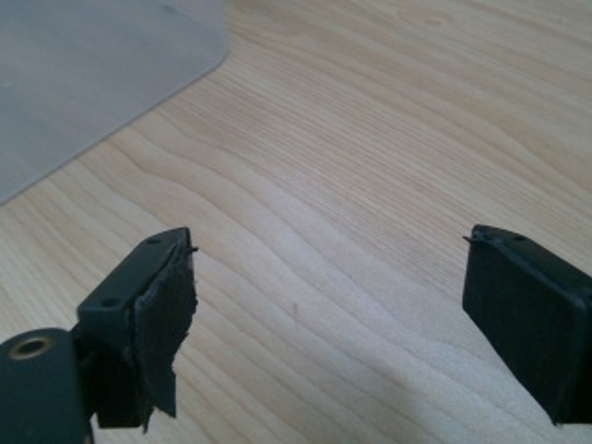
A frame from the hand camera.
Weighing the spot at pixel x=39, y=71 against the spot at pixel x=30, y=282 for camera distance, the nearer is the spot at pixel x=30, y=282.
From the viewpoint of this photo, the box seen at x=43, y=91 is 7.0 inches away.
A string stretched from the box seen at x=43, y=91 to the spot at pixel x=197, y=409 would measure 6.0 inches.
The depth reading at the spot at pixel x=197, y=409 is 4.9 inches.
